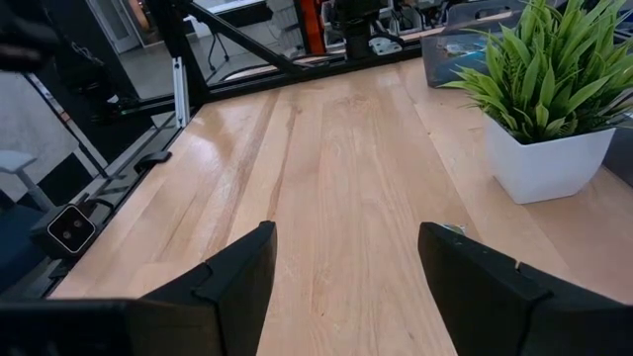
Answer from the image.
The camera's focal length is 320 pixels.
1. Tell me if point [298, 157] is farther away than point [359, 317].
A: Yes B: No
A
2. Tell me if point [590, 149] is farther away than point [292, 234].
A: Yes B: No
B
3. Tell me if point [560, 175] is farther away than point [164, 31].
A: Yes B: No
B
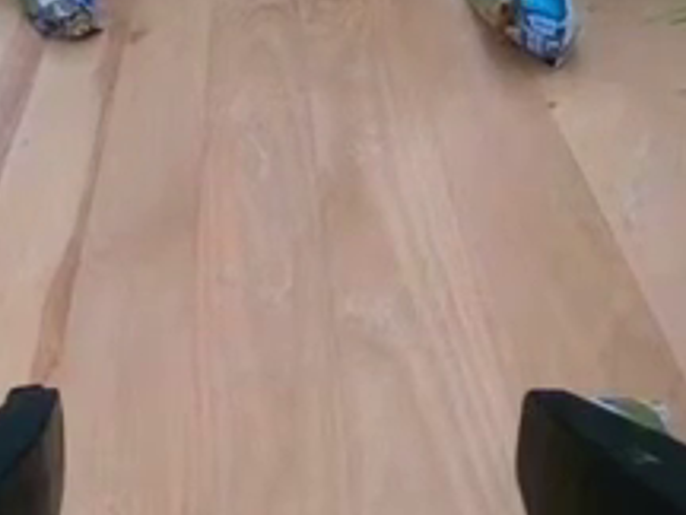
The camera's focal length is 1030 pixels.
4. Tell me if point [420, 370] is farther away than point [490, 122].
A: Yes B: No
B
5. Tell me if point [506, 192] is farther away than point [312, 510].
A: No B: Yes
B
